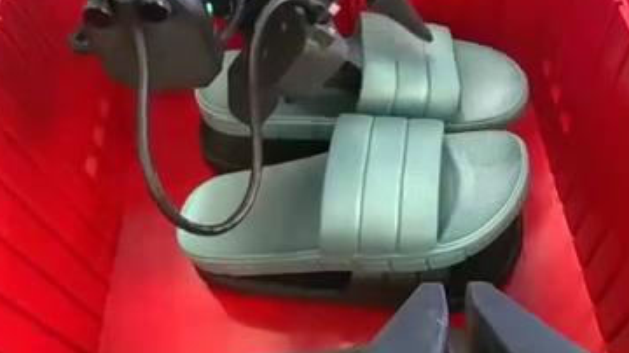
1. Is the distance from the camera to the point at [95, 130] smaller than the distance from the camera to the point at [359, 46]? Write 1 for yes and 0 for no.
0
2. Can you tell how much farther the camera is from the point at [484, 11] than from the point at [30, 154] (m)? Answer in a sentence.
Relative to the camera, the point at [484, 11] is deeper than the point at [30, 154] by 0.102 m.
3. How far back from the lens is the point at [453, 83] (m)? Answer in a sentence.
The point at [453, 83] has a depth from the camera of 0.407 m.
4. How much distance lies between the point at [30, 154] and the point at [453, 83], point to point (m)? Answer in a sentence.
Going straight from the point at [30, 154] to the point at [453, 83] covers 0.293 m.
